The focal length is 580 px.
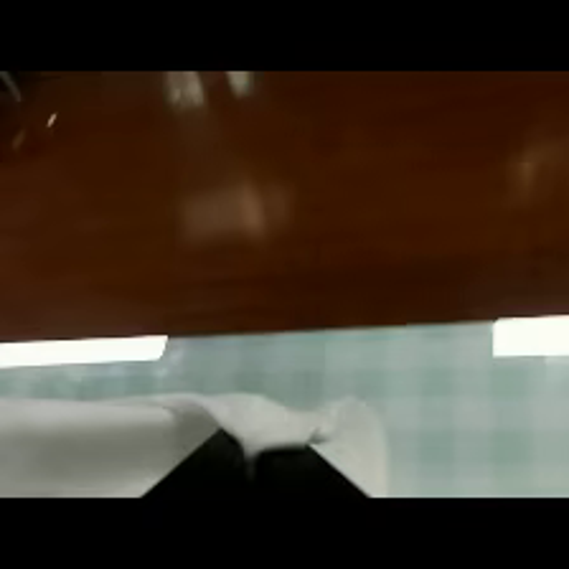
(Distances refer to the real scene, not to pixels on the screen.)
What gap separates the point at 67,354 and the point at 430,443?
1.715 feet

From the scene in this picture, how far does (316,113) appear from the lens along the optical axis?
893 millimetres

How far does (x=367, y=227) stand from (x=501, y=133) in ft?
0.762

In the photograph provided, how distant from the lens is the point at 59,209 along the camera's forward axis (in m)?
0.994

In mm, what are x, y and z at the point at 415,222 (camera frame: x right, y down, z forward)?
(234, -131, 809)

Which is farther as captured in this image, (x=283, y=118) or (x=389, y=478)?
(x=283, y=118)

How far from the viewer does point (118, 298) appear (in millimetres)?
887

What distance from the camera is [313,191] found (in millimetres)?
884

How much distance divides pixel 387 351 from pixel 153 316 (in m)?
0.339

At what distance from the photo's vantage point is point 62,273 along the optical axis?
94.1 cm

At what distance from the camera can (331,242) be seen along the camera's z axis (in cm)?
83.2

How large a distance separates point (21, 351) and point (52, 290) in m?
0.109

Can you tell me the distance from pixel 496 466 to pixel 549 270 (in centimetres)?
26.3

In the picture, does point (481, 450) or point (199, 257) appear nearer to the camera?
point (481, 450)

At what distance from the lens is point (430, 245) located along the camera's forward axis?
0.787 metres

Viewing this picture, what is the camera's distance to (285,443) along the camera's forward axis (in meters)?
0.165

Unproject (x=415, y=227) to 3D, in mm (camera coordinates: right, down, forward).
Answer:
(233, -123, 805)

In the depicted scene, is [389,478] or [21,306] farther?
[21,306]

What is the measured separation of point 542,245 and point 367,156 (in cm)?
27.4

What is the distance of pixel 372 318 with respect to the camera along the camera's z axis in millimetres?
758

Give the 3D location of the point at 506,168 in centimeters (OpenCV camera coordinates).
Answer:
(35.8, -20.3, 80.5)
